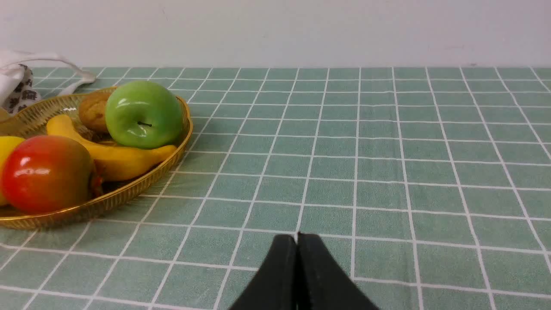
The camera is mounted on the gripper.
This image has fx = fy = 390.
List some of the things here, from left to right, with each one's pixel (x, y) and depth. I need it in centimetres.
1. yellow fruit: [7, 144], 37.6 cm
2. white cloth: [17, 93], 50.4 cm
3. woven basket: [32, 121], 47.0 cm
4. red apple: [43, 173], 32.2 cm
5. brown potato: [92, 109], 45.6 cm
6. yellow banana: [115, 163], 38.6 cm
7. green apple: [140, 114], 39.9 cm

